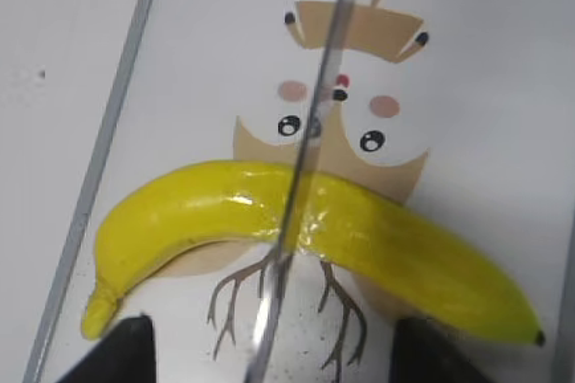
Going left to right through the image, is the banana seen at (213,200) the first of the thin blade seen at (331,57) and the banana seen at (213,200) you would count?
Yes
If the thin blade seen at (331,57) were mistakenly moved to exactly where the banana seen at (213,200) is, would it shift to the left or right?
Left
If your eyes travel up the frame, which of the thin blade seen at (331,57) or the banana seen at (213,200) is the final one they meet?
The thin blade
